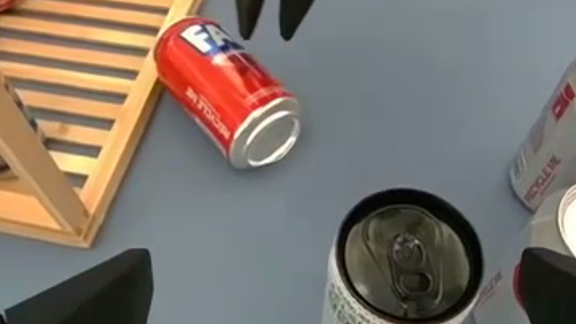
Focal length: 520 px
In a depth map from this camera where larger values mean farther, would the standing black-topped can near (401, 295) have a larger value than the red canned beverage near (227, 89)?
(A) yes
(B) no
B
If the standing black-topped can near (401, 295) is nudged a bit to the right in the camera view, does the horizontal gap between it and the red canned beverage near (227, 89) shrink?
(A) yes
(B) no
B
Suppose you stand behind the camera facing the same way. Which shoulder, right or left, is the standing black-topped can near (401, 295) closer to?
(A) right
(B) left
A
Advising a photographer using on-camera flash on two matching objects: which risks being underexposed, the standing black-topped can near (401, 295) or the red canned beverage near (227, 89)?
(A) the standing black-topped can
(B) the red canned beverage
B
If a scanner read this picture from top to bottom, which of the standing black-topped can near (401, 295) or the red canned beverage near (227, 89) would get scanned first?
(A) the standing black-topped can
(B) the red canned beverage
B
